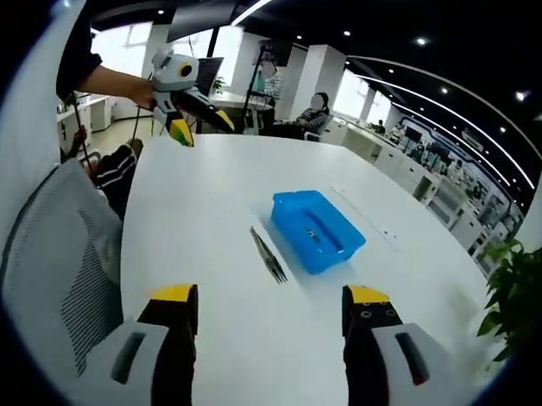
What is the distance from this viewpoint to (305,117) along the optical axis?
219.7 cm

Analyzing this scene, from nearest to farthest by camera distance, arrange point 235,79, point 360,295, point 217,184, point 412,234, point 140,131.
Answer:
point 360,295 < point 217,184 < point 412,234 < point 140,131 < point 235,79

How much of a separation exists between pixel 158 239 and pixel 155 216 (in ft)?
0.191

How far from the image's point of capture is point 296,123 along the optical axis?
218.8cm

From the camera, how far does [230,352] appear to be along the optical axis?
6.13 inches

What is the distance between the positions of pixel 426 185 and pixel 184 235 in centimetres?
307.6

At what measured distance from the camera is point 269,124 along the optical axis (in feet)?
8.051

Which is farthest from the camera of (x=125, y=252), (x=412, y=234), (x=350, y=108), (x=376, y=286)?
(x=350, y=108)

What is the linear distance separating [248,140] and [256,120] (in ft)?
5.684

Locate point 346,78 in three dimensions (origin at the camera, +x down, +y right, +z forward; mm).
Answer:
(-3748, 2241, 4152)

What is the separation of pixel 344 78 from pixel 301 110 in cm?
203.5

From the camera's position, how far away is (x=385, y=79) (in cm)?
358.7

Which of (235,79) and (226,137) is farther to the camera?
(235,79)

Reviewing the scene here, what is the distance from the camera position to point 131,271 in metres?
0.195

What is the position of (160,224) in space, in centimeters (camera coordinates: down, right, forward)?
(3.8, -19.9, 28.2)

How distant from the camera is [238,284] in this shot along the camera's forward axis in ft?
0.784

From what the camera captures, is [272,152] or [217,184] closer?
[217,184]

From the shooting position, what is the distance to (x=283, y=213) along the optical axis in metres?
0.332

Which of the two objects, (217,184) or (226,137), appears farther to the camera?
(226,137)

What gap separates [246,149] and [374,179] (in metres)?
0.614

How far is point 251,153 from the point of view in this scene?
2.053ft

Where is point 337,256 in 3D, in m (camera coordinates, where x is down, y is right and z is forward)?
(0.083, 0.102, 0.260)

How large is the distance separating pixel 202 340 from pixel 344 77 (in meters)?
5.999
